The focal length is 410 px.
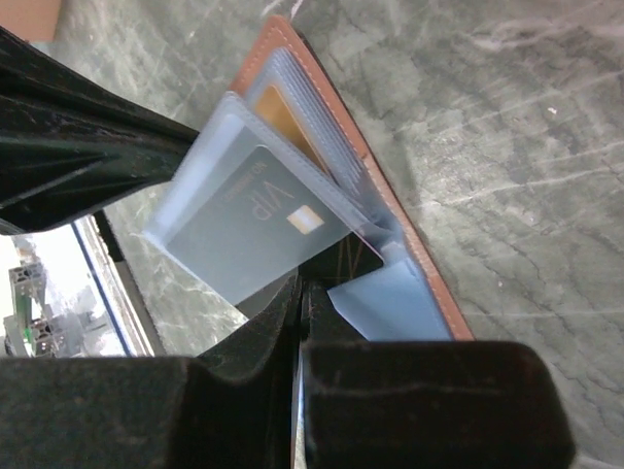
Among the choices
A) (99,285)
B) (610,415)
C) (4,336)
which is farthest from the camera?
(4,336)

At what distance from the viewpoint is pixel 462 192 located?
4.41 inches

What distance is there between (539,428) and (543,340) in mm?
88

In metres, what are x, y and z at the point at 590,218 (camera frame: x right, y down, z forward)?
(0.064, -0.004, 0.091)

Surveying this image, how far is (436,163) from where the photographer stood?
0.380 ft

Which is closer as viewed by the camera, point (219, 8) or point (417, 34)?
point (417, 34)

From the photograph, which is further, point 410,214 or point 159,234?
point 159,234

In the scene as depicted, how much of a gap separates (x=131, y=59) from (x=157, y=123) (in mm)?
118

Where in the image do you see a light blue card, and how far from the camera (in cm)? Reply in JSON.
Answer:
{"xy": [387, 302], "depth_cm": 13.3}

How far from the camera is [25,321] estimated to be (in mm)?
910

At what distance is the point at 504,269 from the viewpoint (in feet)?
0.356

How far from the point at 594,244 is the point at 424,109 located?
5.5 centimetres

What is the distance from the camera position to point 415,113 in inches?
4.60

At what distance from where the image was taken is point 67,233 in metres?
0.472

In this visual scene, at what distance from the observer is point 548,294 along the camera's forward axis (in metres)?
0.102

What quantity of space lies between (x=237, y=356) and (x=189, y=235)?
9.1cm

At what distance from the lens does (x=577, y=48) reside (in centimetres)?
8.5

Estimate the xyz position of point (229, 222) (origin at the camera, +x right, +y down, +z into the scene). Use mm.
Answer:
(-30, -4, 147)

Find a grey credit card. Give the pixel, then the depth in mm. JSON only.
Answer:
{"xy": [256, 230], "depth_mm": 144}
